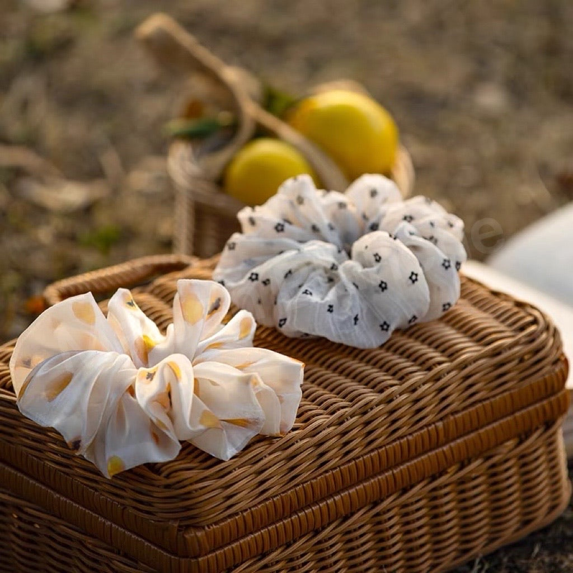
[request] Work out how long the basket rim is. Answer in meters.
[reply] 0.169
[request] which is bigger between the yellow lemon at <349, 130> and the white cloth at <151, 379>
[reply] white cloth
